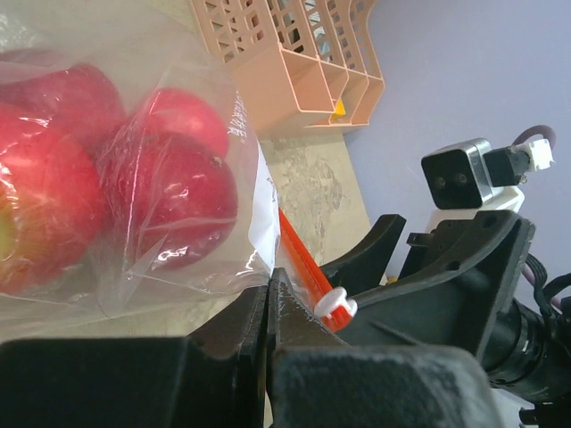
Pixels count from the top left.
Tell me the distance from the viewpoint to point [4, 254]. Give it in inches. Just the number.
5.1
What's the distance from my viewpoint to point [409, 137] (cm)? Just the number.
60.4
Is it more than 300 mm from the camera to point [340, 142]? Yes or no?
Yes.
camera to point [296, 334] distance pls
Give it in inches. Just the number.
3.1
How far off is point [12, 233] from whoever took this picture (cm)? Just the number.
13.2
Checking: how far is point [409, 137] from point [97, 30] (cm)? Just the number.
49.0
